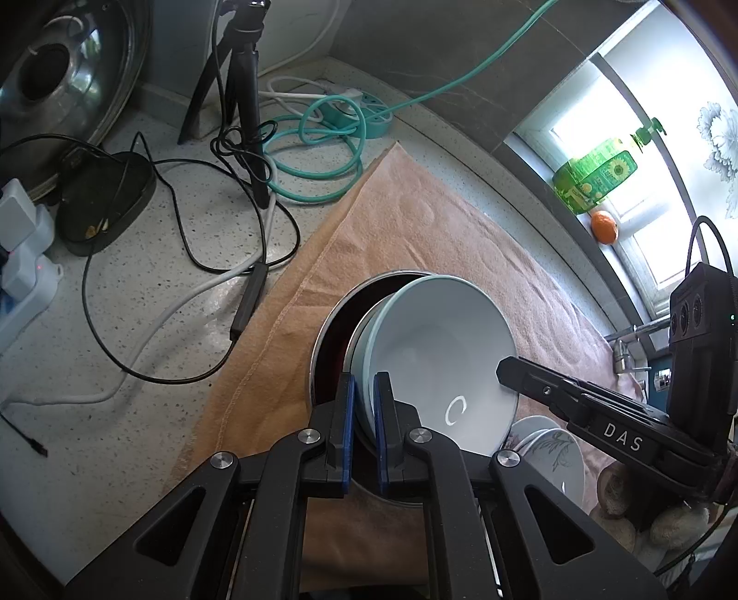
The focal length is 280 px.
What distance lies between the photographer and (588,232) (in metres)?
0.430

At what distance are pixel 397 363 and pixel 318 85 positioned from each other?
396 millimetres

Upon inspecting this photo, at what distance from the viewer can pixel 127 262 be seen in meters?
0.192

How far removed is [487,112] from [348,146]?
0.829 ft

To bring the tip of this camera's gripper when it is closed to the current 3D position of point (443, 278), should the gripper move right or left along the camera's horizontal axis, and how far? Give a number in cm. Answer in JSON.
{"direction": "right", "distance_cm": 4.3}

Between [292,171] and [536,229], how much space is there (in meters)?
0.471

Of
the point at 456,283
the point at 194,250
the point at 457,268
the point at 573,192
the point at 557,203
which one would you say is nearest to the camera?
the point at 456,283

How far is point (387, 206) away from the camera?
0.278 metres

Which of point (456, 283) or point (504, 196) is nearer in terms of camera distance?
point (456, 283)

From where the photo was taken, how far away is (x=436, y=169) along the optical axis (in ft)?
1.337

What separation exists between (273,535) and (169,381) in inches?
6.47

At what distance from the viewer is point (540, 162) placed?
1.448ft

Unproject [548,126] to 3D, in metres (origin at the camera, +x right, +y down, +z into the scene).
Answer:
(0.380, -0.371, 0.402)

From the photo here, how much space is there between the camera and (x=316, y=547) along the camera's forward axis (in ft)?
0.500

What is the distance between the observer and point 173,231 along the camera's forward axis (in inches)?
8.65

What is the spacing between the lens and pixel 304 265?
21.7 centimetres

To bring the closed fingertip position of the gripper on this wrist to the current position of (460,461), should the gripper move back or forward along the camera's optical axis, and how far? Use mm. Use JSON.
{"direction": "back", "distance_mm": 65}

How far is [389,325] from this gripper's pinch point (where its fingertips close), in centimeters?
3.4

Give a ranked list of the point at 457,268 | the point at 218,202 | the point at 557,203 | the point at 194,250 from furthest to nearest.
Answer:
the point at 557,203 > the point at 457,268 > the point at 218,202 > the point at 194,250

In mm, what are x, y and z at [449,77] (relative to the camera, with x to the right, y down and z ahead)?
(140, -378, 337)

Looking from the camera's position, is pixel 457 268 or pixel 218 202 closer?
pixel 218 202

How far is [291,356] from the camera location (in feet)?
0.637

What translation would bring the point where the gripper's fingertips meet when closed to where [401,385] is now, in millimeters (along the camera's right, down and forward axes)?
(22, 11, 30)

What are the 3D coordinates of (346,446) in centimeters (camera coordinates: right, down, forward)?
(-0.5, 4.0, 7.5)

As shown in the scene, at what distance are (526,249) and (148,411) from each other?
56.4 cm

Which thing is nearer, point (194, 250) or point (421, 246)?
point (194, 250)

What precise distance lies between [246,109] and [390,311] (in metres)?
0.205
